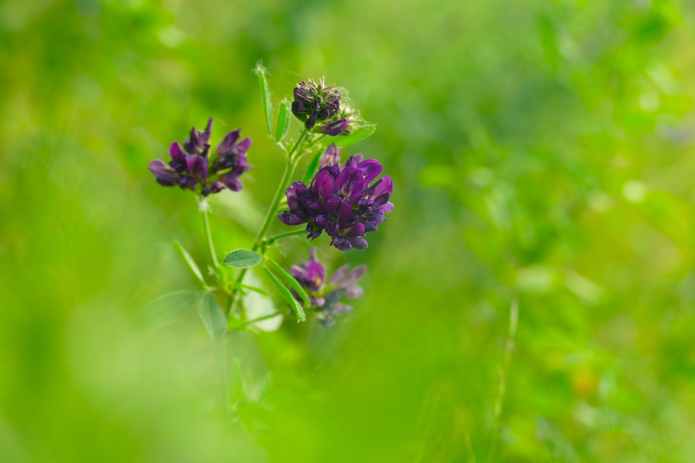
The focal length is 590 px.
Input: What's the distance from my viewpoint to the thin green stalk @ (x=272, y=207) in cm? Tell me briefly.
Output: Roughly 13.9 cm.
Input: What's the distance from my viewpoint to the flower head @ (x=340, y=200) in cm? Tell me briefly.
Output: Roughly 13.2 cm.
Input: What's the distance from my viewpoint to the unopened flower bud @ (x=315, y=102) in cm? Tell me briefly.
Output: Roughly 13.1 cm.
